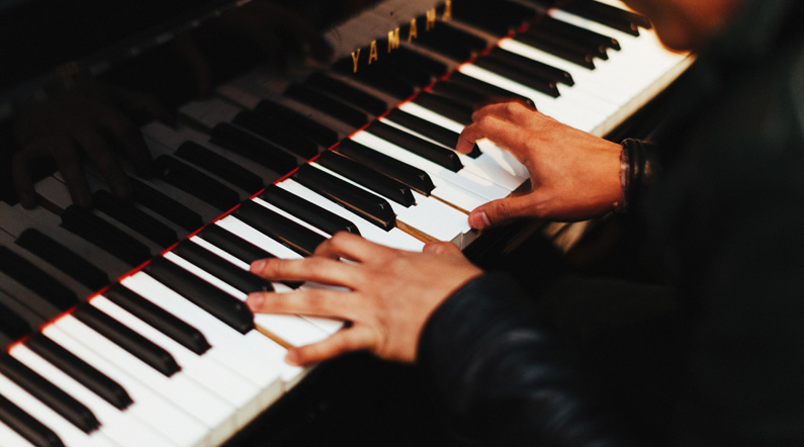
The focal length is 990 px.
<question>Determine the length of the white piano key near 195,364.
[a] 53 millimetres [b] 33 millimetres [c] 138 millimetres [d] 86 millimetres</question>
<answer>[c]</answer>
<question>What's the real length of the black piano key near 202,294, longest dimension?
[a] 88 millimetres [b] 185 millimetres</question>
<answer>[a]</answer>
